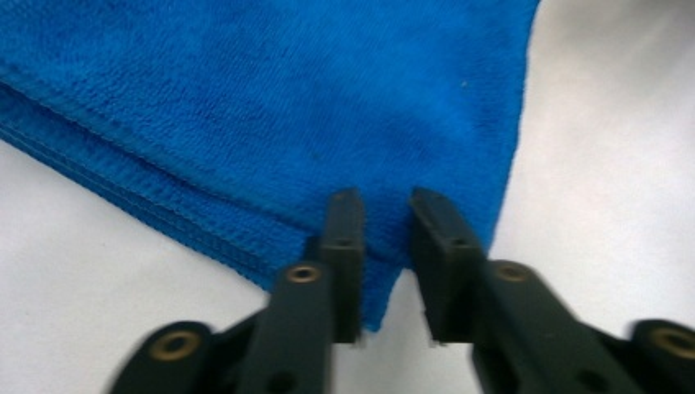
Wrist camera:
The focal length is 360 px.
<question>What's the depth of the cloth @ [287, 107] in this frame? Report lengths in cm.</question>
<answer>10.6 centimeters</answer>
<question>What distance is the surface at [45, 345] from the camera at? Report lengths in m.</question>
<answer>0.097 meters</answer>
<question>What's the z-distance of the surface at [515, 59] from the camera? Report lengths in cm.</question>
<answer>12.7 centimeters</answer>
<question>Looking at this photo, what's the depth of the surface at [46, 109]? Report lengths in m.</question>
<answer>0.094 meters</answer>
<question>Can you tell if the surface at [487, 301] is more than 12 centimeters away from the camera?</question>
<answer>no</answer>
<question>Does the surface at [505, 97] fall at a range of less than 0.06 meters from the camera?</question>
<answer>no</answer>
